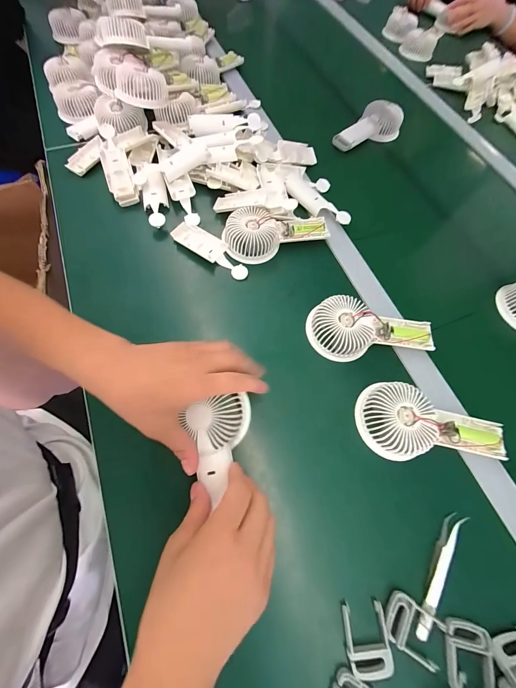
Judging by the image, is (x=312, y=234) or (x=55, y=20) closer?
(x=312, y=234)

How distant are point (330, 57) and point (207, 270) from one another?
0.933 m

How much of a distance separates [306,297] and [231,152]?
294 millimetres

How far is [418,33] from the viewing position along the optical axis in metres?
0.683

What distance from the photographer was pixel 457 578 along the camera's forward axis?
1.081ft

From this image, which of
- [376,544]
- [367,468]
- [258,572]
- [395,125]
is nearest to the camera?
[258,572]

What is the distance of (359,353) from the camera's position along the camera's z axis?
391mm

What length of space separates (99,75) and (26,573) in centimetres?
76.3

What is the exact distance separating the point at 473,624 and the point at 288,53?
1375mm

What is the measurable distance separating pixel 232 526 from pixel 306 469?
0.217 meters

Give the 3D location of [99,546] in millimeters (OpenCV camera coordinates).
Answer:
(-181, 225, 354)

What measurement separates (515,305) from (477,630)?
1.331ft

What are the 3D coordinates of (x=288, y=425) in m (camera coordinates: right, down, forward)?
(0.047, 0.118, 0.457)

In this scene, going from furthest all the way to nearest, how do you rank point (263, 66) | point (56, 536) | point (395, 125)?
point (263, 66) > point (395, 125) > point (56, 536)

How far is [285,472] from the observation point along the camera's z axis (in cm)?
44.1

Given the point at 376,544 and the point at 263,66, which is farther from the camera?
the point at 263,66

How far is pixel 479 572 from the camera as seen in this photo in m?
0.334

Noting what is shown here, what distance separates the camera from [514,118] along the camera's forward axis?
0.628 meters

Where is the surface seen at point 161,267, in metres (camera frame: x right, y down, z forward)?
(-0.154, -0.128, 0.447)

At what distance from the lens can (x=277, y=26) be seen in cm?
83.3

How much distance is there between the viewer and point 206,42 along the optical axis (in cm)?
64.8

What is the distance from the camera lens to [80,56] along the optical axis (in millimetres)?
563

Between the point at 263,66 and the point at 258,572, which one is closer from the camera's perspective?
the point at 258,572
